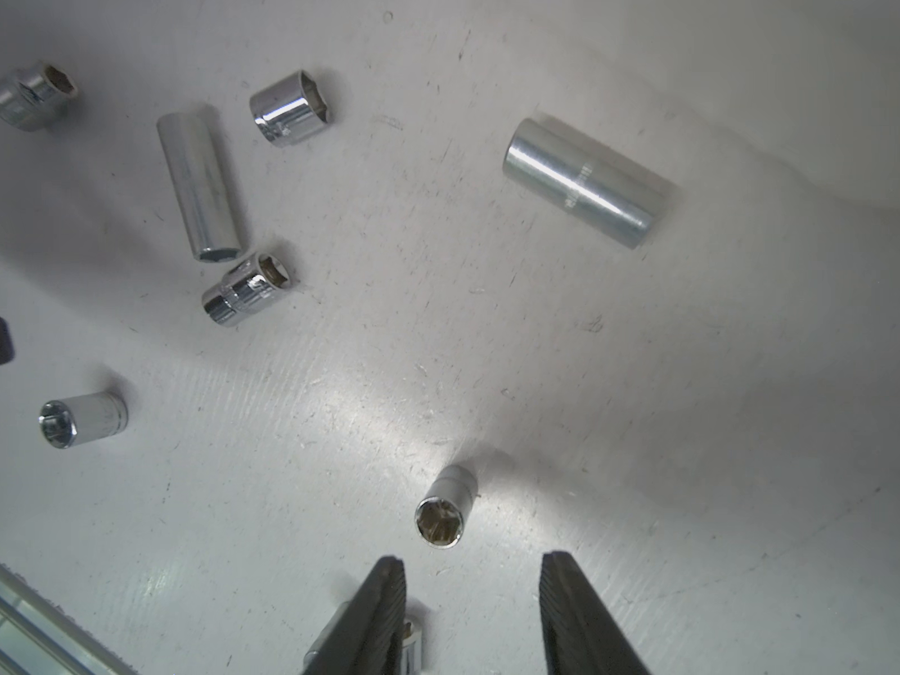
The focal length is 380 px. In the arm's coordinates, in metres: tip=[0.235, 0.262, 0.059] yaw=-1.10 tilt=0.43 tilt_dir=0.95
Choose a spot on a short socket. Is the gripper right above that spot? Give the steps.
Short socket: at (440, 512)
Spot straight below the gripper: (472, 505)
Gap right in the image ≈ -0.011 m
Gap up in the image ≈ -0.001 m
Image right, in the arm's axes = (cos(yaw), sin(yaw)) = (cos(-1.10), sin(-1.10)) = (0.454, -0.891)
Image up, in the arm's axes = (-sin(yaw), cos(yaw)) = (0.891, 0.454)
Move = gap right × image right + gap up × image up = -0.011 × (0.454, -0.891) + (-0.001) × (0.891, 0.454) = (-0.006, 0.009) m
Goal = tip + move = (0.235, 0.262) + (-0.006, 0.009) = (0.229, 0.271) m
Distance to move = √((-0.006)² + 0.009²) = 0.011 m
Lined up (within 0.02 m)? 0.011 < 0.02, so yes
